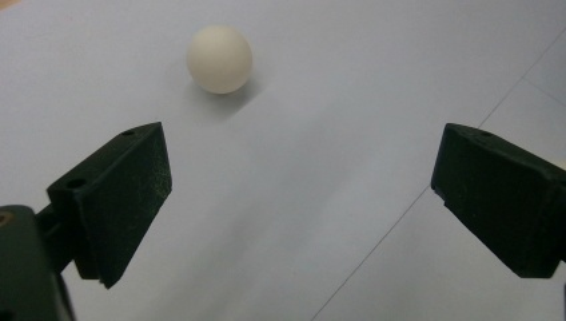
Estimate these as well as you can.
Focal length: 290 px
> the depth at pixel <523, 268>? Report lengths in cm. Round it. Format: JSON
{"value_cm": 7}
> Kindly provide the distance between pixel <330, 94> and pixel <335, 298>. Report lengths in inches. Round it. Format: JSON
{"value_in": 5}
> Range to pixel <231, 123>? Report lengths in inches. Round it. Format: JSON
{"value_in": 7}
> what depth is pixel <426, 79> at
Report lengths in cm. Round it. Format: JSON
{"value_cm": 20}
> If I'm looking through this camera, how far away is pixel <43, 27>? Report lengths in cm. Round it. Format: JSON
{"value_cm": 21}
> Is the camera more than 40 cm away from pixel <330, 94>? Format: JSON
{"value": false}
